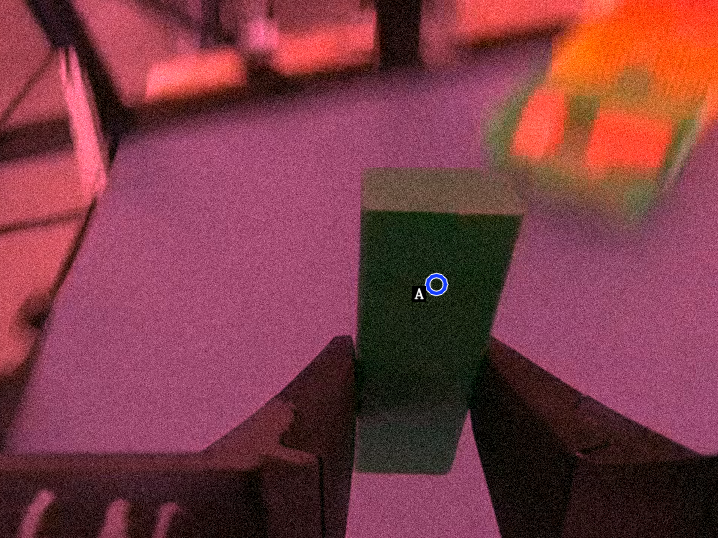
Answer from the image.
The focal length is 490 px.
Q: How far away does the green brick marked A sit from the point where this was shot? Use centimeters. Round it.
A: 8 centimetres
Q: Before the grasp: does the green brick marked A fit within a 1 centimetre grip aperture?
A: nope
